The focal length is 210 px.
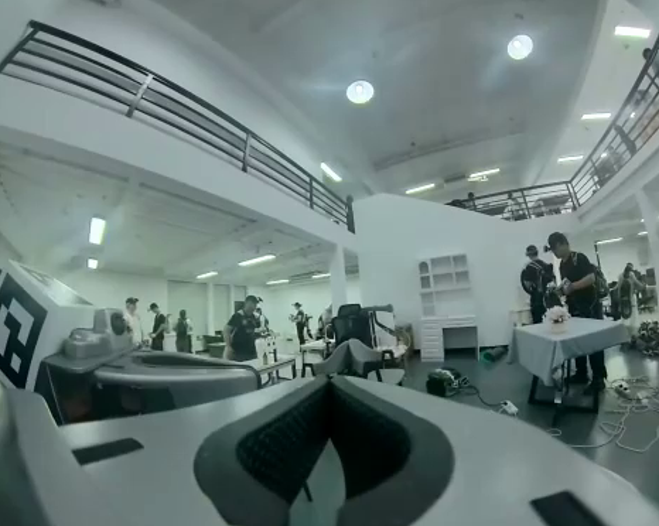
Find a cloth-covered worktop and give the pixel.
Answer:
(562, 341)

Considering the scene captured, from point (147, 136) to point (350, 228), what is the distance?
4457mm

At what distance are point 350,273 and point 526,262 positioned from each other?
4476 millimetres

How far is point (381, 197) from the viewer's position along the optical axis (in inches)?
196.26

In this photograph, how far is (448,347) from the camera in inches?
150.91

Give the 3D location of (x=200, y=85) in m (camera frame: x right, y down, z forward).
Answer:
(-2.019, -2.807, 2.479)

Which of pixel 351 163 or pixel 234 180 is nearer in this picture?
pixel 234 180

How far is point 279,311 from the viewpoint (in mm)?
6864

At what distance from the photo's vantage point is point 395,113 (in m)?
4.98

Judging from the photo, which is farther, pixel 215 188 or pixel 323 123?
pixel 323 123

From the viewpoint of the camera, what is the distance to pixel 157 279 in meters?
5.31

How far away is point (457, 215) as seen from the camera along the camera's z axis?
13.457 feet

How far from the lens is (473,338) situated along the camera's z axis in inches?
142.19

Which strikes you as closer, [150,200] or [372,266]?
[150,200]

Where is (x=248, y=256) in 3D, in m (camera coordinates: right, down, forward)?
(-2.009, -0.162, 5.067)

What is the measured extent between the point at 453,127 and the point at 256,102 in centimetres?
556.0

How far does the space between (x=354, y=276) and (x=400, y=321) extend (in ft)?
7.49

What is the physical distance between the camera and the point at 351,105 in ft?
15.07
